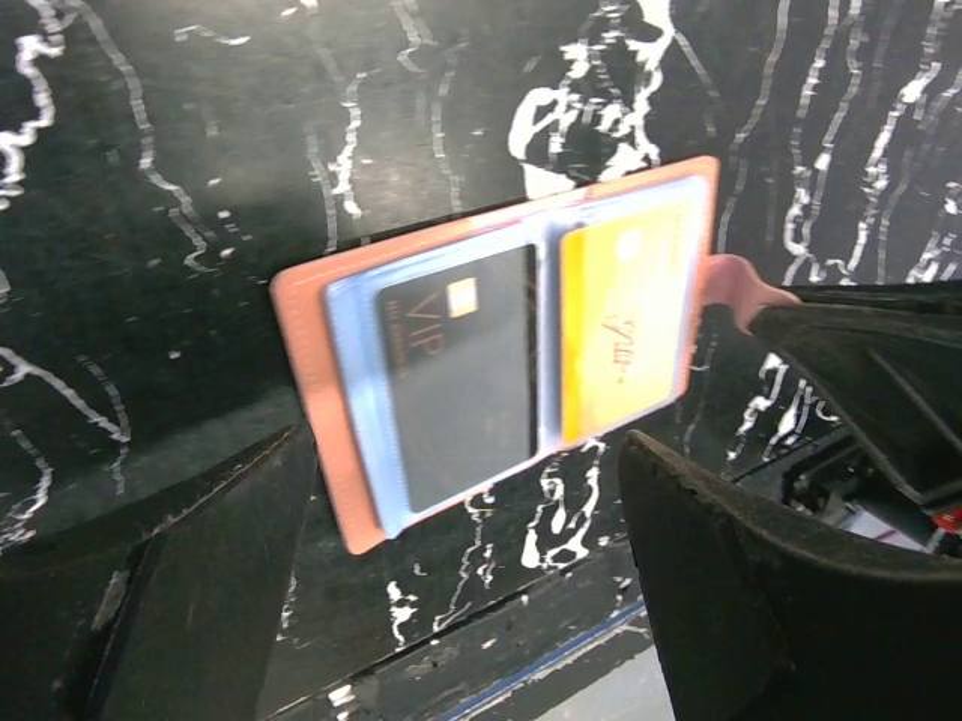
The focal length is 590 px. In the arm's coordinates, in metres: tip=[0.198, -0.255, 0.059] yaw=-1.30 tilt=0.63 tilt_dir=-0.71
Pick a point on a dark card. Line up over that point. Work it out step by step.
Dark card: at (456, 323)
Spot straight below the gripper: (403, 376)
Gap right in the picture ≈ 0.018 m
Gap up in the picture ≈ 0.013 m
Picture right, in the arm's axes = (cos(yaw), sin(yaw)) = (cos(-1.30), sin(-1.30)) = (0.267, -0.964)
Picture up, in the arm's axes = (-sin(yaw), cos(yaw)) = (0.964, 0.267)
Move = gap right × picture right + gap up × picture up = 0.018 × (0.267, -0.964) + 0.013 × (0.964, 0.267) = (0.017, -0.014) m
Target = tip + move = (0.198, -0.255) + (0.017, -0.014) = (0.215, -0.269) m
Length of the move = √(0.017² + (-0.014)²) = 0.022 m
Already lined up (within 0.02 m)? 0.022 ≥ 0.02, so no
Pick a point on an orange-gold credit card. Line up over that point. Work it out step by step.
Orange-gold credit card: at (629, 266)
Spot straight below the gripper: (403, 376)
Gap right in the picture ≈ 0.082 m
Gap up in the picture ≈ 0.020 m
Picture right, in the arm's axes = (cos(yaw), sin(yaw)) = (cos(-1.30), sin(-1.30)) = (0.267, -0.964)
Picture up, in the arm's axes = (-sin(yaw), cos(yaw)) = (0.964, 0.267)
Move = gap right × picture right + gap up × picture up = 0.082 × (0.267, -0.964) + 0.020 × (0.964, 0.267) = (0.041, -0.074) m
Target = tip + move = (0.198, -0.255) + (0.041, -0.074) = (0.239, -0.329) m
Length of the move = √(0.041² + (-0.074)²) = 0.085 m
Already lined up (within 0.02 m)? 0.085 ≥ 0.02, so no
